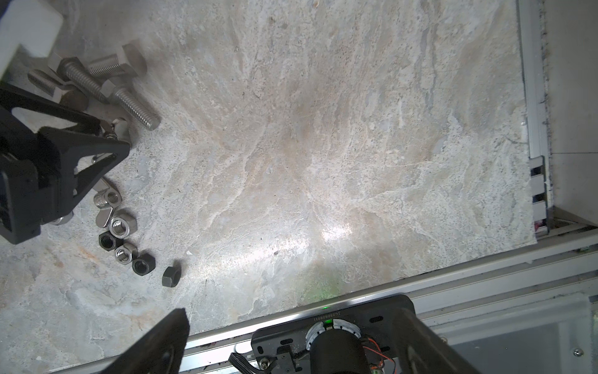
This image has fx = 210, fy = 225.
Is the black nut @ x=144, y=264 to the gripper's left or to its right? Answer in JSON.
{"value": "left"}
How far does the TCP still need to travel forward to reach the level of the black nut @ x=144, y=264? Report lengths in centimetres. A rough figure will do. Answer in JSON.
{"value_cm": 13}
